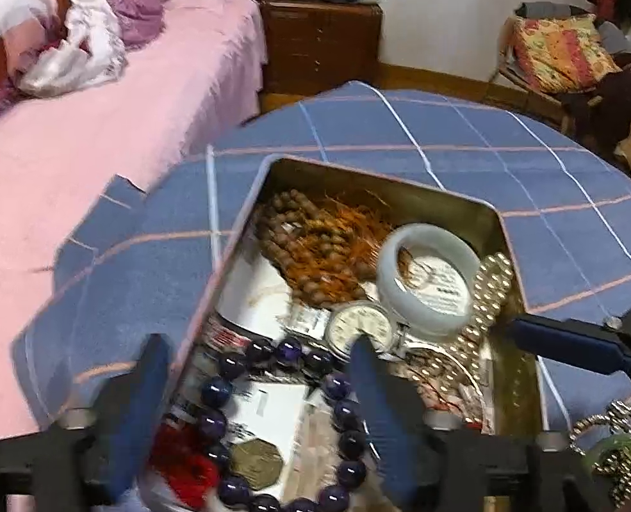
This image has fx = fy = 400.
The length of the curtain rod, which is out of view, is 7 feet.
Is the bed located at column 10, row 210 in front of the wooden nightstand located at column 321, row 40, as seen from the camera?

Yes

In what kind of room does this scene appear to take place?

The scene appears to take place in a bedroom.

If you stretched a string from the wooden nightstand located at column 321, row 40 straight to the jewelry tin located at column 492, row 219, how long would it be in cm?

159.4

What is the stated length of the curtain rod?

7 feet

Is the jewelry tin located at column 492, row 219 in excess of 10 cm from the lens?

Yes

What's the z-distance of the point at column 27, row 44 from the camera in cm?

62.3

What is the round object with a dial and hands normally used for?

It is normally used for telling the time.

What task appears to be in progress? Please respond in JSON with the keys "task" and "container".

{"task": "handling or sorting jewelry", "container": "metal tin"}

